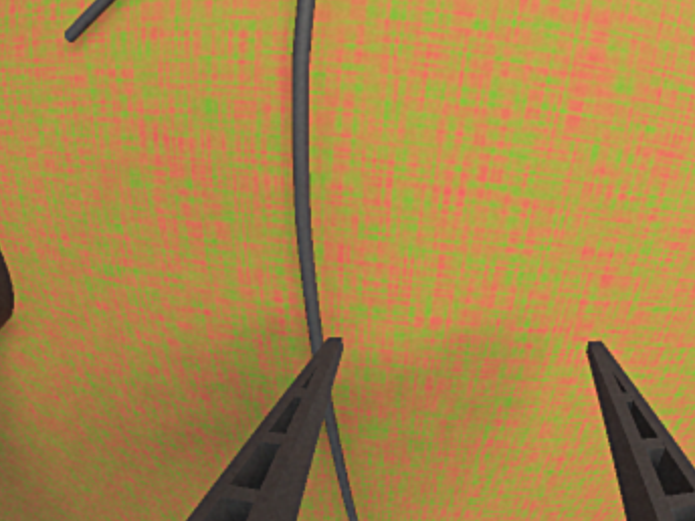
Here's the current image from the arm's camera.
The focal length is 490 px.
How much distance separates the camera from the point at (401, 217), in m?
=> 0.161 meters or so.
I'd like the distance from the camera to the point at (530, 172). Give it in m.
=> I'd say 0.144 meters.
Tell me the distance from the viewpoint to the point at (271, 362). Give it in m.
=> Maybe 0.208 meters.
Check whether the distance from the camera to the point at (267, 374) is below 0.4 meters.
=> yes
